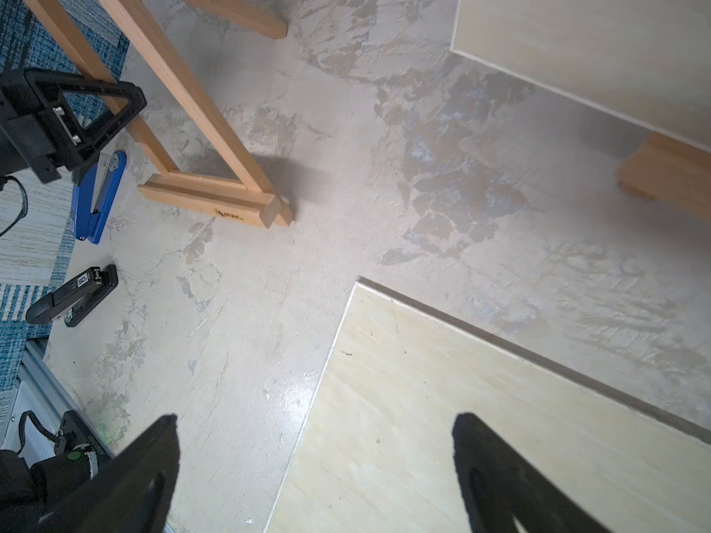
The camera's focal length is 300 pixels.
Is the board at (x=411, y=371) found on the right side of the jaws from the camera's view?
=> Yes
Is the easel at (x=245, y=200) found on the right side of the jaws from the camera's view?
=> No
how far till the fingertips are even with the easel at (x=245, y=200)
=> Around 209 mm to go.
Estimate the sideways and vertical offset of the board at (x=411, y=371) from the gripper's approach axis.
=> Shift 76 mm right and 95 mm down.
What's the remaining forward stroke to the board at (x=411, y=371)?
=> Looks like 122 mm.
